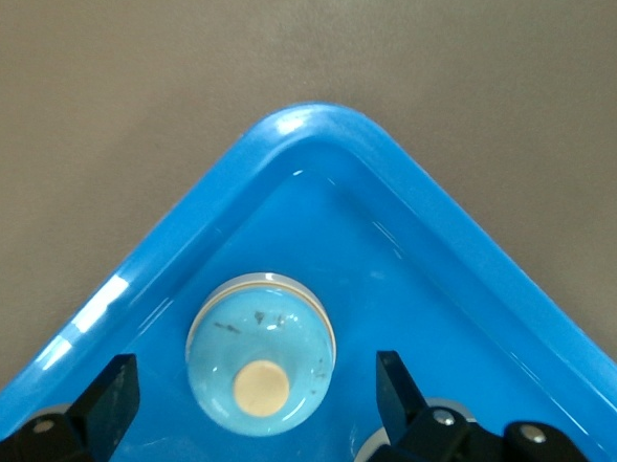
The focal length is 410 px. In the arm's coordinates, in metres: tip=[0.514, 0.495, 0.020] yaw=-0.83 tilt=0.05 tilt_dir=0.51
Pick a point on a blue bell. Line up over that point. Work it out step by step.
Blue bell: pixel (261, 354)
Going straight down, the gripper lands at: (257, 359)
Gap right in the image: about 0.002 m
Gap up in the image: about 0.009 m
Image right, in the arm's axes = (cos(yaw), sin(yaw)) = (cos(-0.83), sin(-0.83)) = (0.675, -0.738)
Image up, in the arm's axes = (-sin(yaw), cos(yaw)) = (0.738, 0.675)
Move = gap right * image right + gap up * image up = 0.002 * (0.675, -0.738) + 0.009 * (0.738, 0.675) = (0.008, 0.005) m
Target = tip + move = (0.514, 0.495) + (0.008, 0.005) = (0.522, 0.500) m
Length of the move = sqrt(0.008^2 + 0.005^2) = 0.009 m
Already lined up (within 0.02 m)? 0.009 < 0.02, so yes
